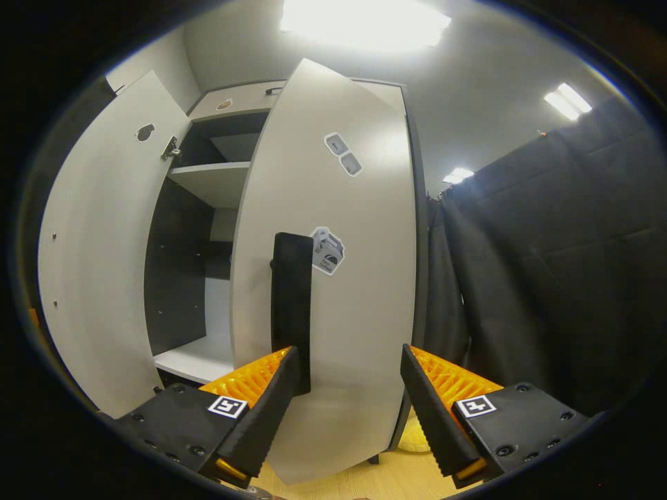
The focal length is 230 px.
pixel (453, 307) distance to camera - 39.5 inches
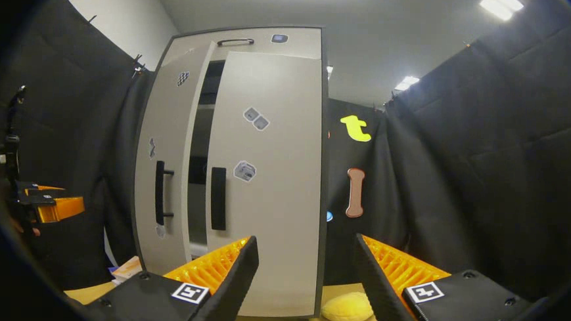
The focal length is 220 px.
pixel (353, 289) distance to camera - 32.0 inches
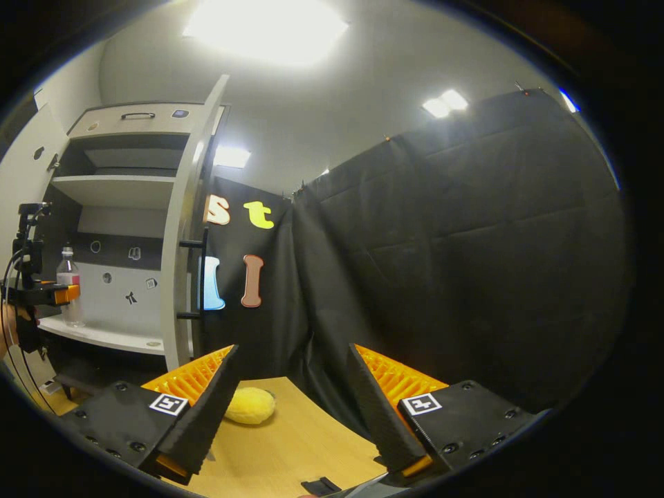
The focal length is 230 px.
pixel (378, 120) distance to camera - 82.5 inches
